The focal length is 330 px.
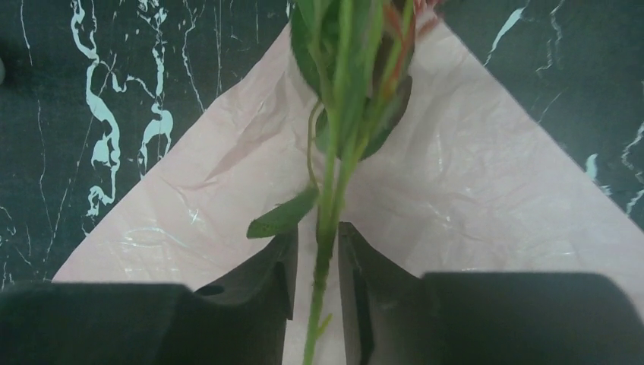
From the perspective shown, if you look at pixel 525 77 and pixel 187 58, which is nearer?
pixel 525 77

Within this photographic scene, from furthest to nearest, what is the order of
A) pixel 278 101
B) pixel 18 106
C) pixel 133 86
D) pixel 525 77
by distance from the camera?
pixel 18 106, pixel 133 86, pixel 278 101, pixel 525 77

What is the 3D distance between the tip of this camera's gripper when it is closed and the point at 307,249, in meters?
0.026

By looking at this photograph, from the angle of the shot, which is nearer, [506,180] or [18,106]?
[506,180]

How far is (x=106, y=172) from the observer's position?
0.207 m

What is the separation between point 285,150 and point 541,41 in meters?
0.122

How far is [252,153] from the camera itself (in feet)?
0.570

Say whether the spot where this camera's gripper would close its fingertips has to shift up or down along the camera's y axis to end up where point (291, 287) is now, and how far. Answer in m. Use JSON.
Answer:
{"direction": "down", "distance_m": 0.020}

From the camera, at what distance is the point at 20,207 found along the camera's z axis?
9.17 inches

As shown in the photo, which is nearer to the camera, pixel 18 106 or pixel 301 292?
pixel 301 292

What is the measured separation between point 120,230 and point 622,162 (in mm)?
264

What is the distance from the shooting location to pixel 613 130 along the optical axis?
0.437 feet

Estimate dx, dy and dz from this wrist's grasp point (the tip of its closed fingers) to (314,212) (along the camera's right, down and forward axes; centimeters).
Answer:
(-0.2, -0.6, 1.8)

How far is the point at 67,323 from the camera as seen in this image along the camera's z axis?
0.031 metres

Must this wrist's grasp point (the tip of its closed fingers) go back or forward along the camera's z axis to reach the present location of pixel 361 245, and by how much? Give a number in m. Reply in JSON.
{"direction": "back", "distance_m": 0.041}

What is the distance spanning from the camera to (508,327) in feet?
0.101

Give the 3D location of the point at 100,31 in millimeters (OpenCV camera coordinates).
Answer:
(-131, -91, 193)

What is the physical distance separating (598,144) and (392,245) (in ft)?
0.318

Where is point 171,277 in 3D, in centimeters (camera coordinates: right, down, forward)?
(-9.3, 5.7, 20.1)

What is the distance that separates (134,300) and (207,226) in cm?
16.2

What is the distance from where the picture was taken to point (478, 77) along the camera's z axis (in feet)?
0.466

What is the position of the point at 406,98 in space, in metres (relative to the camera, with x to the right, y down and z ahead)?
(0.038, -0.040, 0.149)

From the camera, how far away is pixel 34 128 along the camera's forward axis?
0.716 ft

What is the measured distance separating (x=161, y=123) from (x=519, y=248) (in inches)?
7.83

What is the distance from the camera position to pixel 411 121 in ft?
0.497

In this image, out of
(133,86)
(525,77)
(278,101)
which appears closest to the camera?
(525,77)

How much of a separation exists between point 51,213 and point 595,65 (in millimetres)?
320
